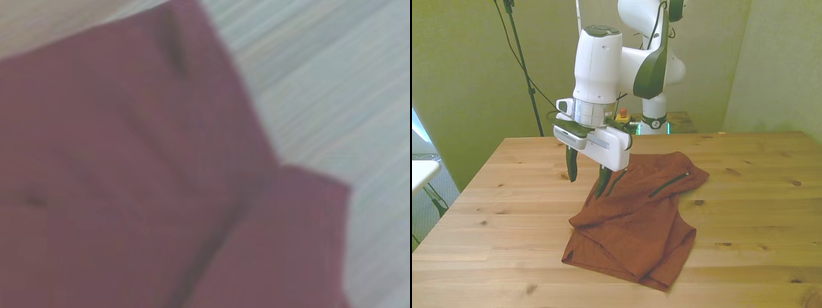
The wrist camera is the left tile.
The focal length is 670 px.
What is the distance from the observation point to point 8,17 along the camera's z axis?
263 mm

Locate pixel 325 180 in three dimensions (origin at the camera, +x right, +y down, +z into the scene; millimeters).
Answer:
(44, 10, 242)

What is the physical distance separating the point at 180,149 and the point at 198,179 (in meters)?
0.013

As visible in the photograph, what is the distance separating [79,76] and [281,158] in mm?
80

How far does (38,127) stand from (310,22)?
0.112 m

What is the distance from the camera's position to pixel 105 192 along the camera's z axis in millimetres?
235

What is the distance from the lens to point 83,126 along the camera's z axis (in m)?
0.242

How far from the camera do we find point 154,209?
0.232m

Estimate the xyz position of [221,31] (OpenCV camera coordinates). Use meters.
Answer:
(0.006, -0.048, 0.262)

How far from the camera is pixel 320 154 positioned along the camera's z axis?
0.820 feet

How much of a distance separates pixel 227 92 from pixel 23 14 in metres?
0.084

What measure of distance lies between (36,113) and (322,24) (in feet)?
0.376

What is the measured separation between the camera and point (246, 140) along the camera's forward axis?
244 millimetres

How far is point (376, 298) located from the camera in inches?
9.31

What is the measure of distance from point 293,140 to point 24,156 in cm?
9.7

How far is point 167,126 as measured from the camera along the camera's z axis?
9.49 inches

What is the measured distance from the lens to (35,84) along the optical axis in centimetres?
24.8

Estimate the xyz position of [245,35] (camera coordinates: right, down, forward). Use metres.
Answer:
(0.016, -0.047, 0.262)
